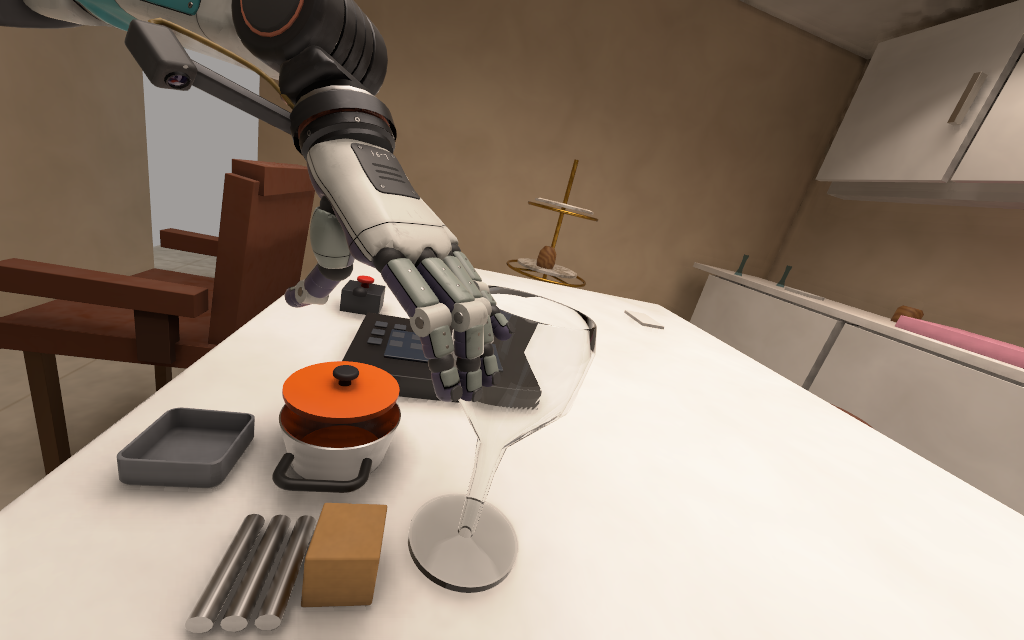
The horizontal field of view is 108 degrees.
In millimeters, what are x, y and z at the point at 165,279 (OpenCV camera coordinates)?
(-1187, -139, 1283)

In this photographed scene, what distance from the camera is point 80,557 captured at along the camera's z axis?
27.1 cm

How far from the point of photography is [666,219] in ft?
10.107

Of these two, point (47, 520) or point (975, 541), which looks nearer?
point (47, 520)

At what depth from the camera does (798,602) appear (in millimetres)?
383

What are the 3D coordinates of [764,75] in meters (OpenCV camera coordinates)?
(1.900, -1.839, 2.818)

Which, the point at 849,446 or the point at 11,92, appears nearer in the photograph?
the point at 849,446

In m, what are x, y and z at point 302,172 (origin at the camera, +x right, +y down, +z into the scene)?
(-0.637, -0.449, 1.139)

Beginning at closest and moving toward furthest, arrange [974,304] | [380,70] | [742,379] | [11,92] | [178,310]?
[380,70], [178,310], [742,379], [11,92], [974,304]

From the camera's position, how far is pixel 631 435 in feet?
2.004

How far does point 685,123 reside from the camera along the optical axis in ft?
9.306

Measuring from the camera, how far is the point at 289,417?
0.400 metres

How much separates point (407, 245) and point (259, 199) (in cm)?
94.4

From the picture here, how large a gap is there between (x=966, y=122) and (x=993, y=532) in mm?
2456

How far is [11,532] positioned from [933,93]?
353.7 cm

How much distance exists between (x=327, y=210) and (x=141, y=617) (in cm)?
29.6

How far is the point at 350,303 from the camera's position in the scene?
0.801 metres

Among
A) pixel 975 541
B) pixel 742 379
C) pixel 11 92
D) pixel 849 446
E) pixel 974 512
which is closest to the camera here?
pixel 975 541

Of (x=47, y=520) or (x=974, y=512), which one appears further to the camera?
(x=974, y=512)

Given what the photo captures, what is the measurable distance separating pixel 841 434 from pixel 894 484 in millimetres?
168

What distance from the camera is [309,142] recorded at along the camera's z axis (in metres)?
0.231

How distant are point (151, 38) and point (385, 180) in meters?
0.123

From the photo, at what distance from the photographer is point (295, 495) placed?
36.0cm
